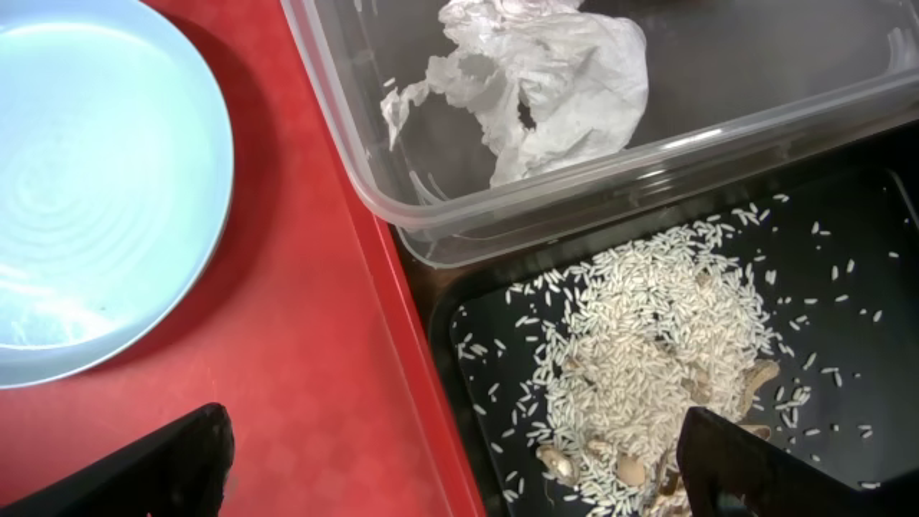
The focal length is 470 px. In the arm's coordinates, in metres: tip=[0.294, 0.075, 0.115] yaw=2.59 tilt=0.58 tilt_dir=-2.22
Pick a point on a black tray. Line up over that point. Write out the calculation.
Black tray: at (847, 191)
Spot straight below the gripper: (440, 373)
Offset right in the picture ≈ 0.208 m
Offset up in the picture ≈ 0.089 m
Picture right, in the arm's axes = (cos(yaw), sin(yaw)) = (cos(2.59), sin(2.59)) = (-0.852, 0.524)
Picture up, in the arm's axes = (-sin(yaw), cos(yaw)) = (-0.524, -0.852)
Move = offset right × picture right + offset up × picture up = 0.208 × (-0.852, 0.524) + 0.089 × (-0.524, -0.852) = (-0.224, 0.033) m
Target = tip + move = (0.294, 0.075) + (-0.224, 0.033) = (0.070, 0.108) m
Distance to move = √((-0.224)² + 0.033²) = 0.226 m
Lined up to begin with (within 0.02 m)? 0.226 ≥ 0.02, so no
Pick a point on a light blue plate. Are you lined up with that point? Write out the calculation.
Light blue plate: at (117, 138)
Spot straight below the gripper: (440, 373)
Offset right in the picture ≈ -0.158 m
Offset up in the picture ≈ 0.110 m
Picture right, in the arm's axes = (cos(yaw), sin(yaw)) = (cos(2.59), sin(2.59)) = (-0.852, 0.524)
Picture up, in the arm's axes = (-sin(yaw), cos(yaw)) = (-0.524, -0.852)
Move = offset right × picture right + offset up × picture up = -0.158 × (-0.852, 0.524) + 0.110 × (-0.524, -0.852) = (0.077, -0.177) m
Target = tip + move = (0.294, 0.075) + (0.077, -0.177) = (0.371, -0.102) m
Distance to move = √(0.077² + (-0.177)²) = 0.193 m
Lined up (within 0.02 m)? 0.193 ≥ 0.02, so no
